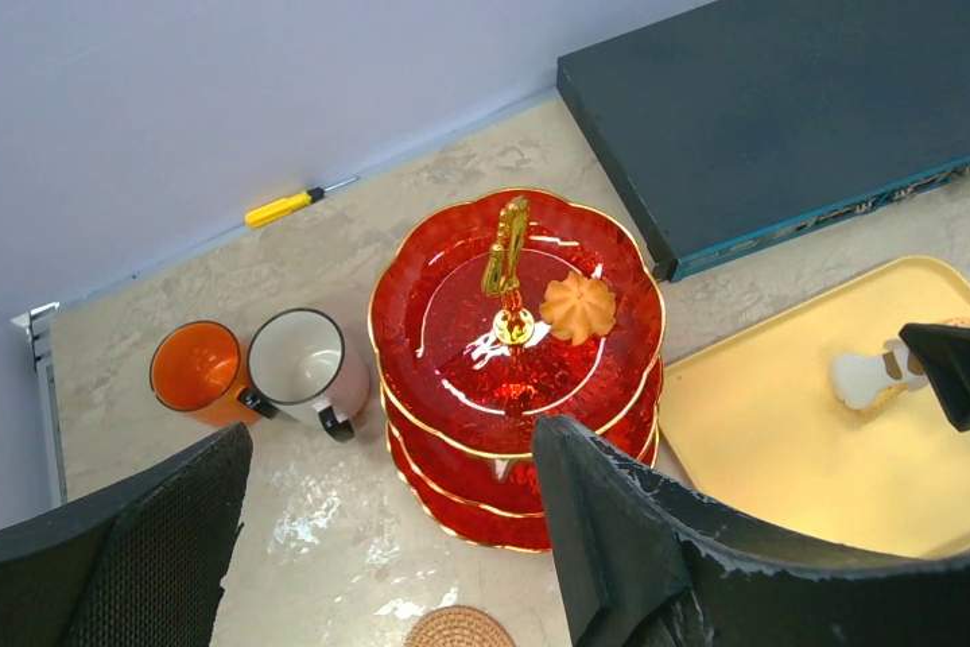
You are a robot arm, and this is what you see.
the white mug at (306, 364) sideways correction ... Left by 11.1cm
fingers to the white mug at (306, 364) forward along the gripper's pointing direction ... 26.5cm
